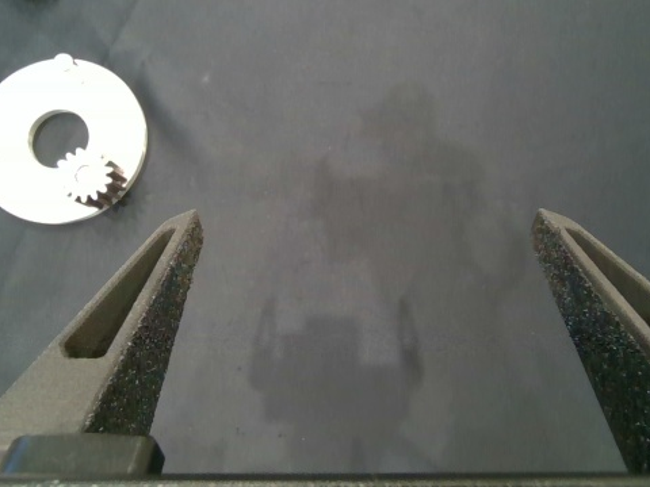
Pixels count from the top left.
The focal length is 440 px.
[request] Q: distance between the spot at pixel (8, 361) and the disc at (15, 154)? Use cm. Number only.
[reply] 16.3
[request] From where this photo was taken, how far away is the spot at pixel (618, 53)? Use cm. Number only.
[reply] 37.1
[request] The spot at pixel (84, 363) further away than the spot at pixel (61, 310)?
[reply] no
